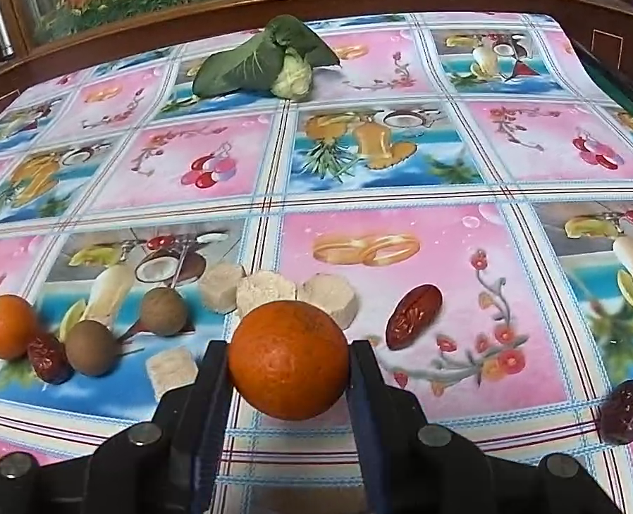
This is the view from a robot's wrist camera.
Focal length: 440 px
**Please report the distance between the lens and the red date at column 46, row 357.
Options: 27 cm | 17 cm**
17 cm

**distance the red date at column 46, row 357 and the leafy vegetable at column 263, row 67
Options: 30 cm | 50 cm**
30 cm

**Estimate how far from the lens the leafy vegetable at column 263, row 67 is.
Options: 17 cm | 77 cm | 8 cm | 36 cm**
36 cm

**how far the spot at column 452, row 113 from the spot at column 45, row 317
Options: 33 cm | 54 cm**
33 cm

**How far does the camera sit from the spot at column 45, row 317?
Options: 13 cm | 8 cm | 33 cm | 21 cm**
21 cm

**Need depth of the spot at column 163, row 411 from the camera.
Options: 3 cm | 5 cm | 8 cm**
8 cm

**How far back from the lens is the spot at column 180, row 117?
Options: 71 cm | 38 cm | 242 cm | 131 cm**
38 cm

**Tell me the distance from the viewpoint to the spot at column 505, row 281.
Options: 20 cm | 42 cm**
20 cm

